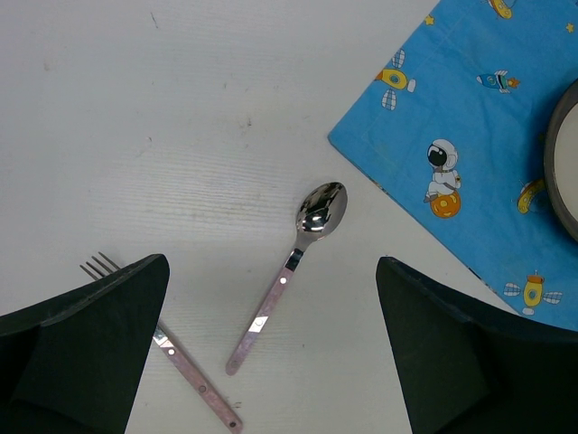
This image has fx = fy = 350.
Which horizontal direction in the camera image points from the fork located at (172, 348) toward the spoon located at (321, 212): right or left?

Right

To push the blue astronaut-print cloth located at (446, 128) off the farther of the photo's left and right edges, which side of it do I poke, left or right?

Right

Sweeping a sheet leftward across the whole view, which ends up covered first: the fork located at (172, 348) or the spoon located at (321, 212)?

The spoon

